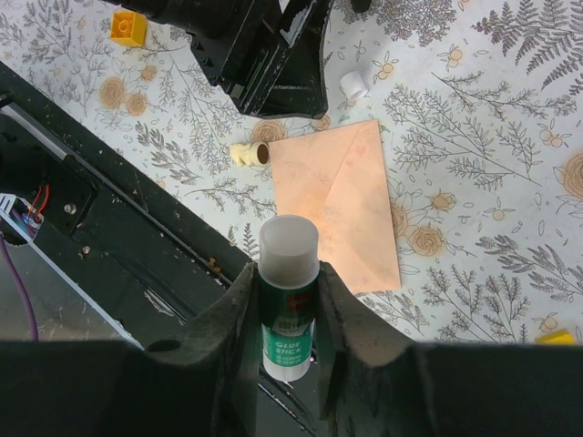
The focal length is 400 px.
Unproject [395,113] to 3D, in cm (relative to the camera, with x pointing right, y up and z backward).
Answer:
(9.8, 9.9, -37.3)

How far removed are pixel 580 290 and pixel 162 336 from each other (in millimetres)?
406

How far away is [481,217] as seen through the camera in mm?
347

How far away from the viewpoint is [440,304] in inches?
13.97

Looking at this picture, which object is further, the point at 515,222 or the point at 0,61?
the point at 0,61

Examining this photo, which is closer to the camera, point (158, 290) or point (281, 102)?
point (281, 102)

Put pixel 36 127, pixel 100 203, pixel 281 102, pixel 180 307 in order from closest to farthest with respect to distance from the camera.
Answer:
pixel 281 102
pixel 180 307
pixel 100 203
pixel 36 127

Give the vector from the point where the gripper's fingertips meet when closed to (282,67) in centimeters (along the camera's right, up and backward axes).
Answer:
(-0.4, 11.5, -10.0)

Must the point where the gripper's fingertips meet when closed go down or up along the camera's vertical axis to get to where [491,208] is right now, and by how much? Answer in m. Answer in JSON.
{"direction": "up", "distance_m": 0.028}

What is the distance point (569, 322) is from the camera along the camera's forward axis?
323mm

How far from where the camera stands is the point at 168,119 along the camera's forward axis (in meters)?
0.451

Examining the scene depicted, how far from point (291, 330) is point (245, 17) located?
17.3 centimetres

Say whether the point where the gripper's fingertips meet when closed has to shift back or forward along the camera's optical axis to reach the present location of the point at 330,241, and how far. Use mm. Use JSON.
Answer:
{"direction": "forward", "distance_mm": 235}

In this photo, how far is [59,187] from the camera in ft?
1.589

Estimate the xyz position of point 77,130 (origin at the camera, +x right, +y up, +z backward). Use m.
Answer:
(-0.272, 0.112, -0.498)

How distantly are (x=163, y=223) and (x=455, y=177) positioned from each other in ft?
1.032

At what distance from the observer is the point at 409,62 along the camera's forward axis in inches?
14.60

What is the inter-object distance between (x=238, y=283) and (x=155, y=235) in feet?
1.177

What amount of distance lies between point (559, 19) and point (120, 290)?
0.513 meters

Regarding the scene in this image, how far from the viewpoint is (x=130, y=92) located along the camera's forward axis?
46.9cm

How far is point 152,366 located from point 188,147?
424 millimetres

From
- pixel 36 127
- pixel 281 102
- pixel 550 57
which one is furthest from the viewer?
pixel 36 127

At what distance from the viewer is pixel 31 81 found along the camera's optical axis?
52.0 cm

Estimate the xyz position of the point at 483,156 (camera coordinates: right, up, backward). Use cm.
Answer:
(17.0, 5.5, -34.8)

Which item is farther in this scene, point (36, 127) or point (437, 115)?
point (36, 127)

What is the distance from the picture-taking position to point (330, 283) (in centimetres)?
11.7

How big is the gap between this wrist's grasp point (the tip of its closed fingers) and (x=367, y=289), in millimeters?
240
